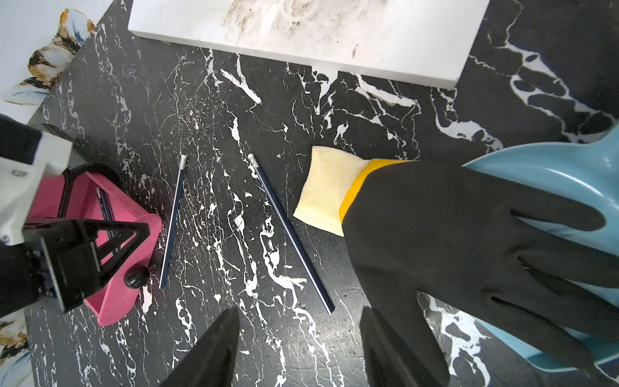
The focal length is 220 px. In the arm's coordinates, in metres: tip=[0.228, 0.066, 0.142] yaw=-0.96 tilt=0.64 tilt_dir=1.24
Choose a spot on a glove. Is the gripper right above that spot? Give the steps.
Glove: pixel (437, 235)
Where the gripper would land: (349, 262)
Error right in the image ~ 0.067 m
Error up in the image ~ 0.025 m
Image right, in the arm's axes = (cos(yaw), sin(yaw)) = (cos(-0.96), sin(-0.96)) = (0.574, -0.819)
Image up, in the arm's axes = (-sin(yaw), cos(yaw)) = (0.819, 0.574)
Move = error right * image right + error up * image up = 0.067 * (0.574, -0.819) + 0.025 * (0.819, 0.574) = (0.059, -0.041) m
New position = tip + move = (0.228, 0.066) + (0.059, -0.041) = (0.287, 0.025) m
Distance to move = sqrt(0.059**2 + (-0.041)**2) = 0.072 m
Lined up (within 0.02 m)? 0.072 >= 0.02, so no
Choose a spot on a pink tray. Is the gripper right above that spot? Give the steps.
Pink tray: pixel (110, 302)
Where the gripper would land: (349, 262)
Error right in the image ~ -0.341 m
Error up in the image ~ -0.086 m
Image right, in the arm's axes = (cos(yaw), sin(yaw)) = (cos(-0.96), sin(-0.96)) = (0.574, -0.819)
Image up, in the arm's axes = (-sin(yaw), cos(yaw)) = (0.819, 0.574)
Move = error right * image right + error up * image up = -0.341 * (0.574, -0.819) + (-0.086) * (0.819, 0.574) = (-0.266, 0.230) m
New position = tip + move = (0.228, 0.066) + (-0.266, 0.230) = (-0.038, 0.296) m
Distance to move = sqrt((-0.266)**2 + 0.230**2) = 0.352 m
Lined up (within 0.02 m)? 0.352 >= 0.02, so no
